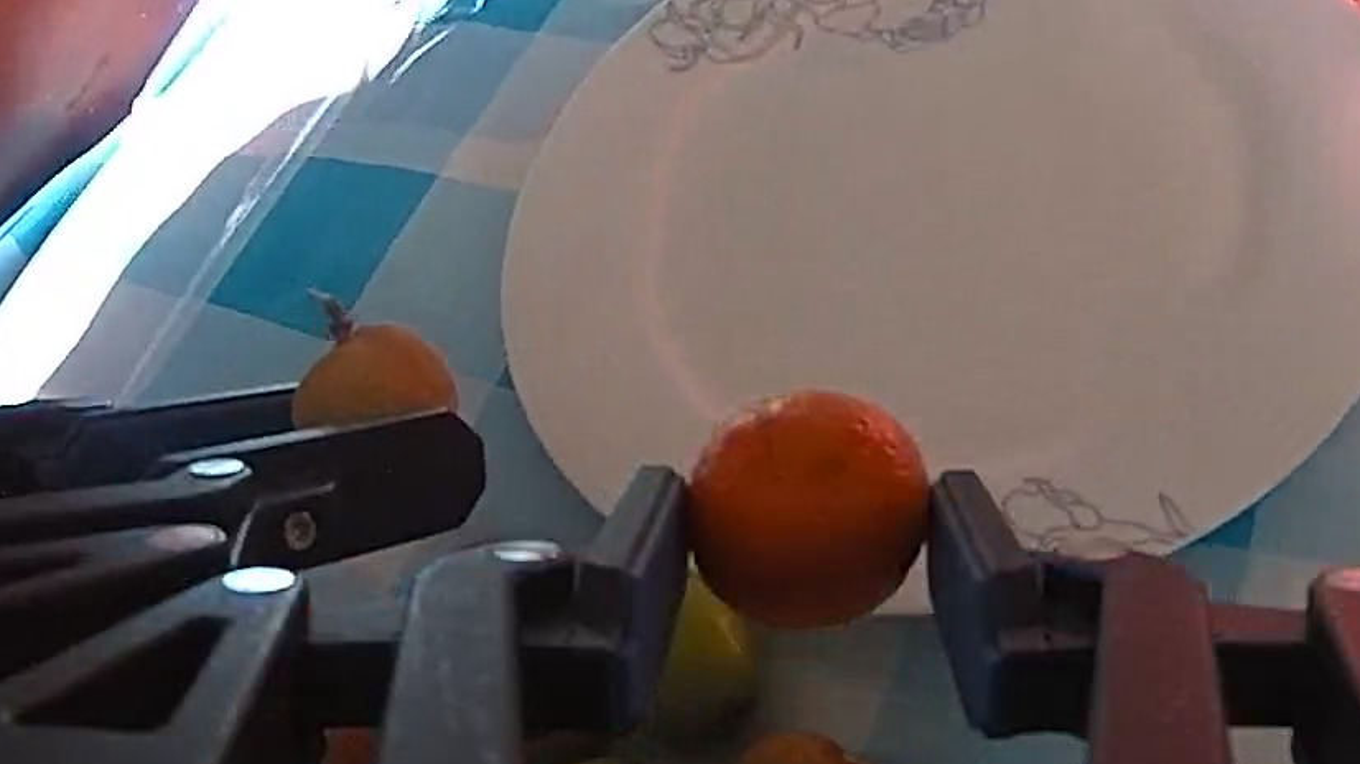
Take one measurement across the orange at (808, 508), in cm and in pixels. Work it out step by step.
True span: about 2.9 cm
Opposite edges: (808, 391), (808, 628)
Span in the image = 628 - 391 = 237 px
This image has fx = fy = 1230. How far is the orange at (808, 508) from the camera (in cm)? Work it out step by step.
Depth = focal length * true span / span in the image = 1230 * 2.9 / 237 = 15.1 cm
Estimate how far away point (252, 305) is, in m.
0.325
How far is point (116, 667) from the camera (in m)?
0.074
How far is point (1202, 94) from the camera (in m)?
0.271
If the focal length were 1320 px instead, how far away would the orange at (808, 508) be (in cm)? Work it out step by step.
Depth = focal length * true span / span in the image = 1320 * 2.9 / 237 = 16.2 cm
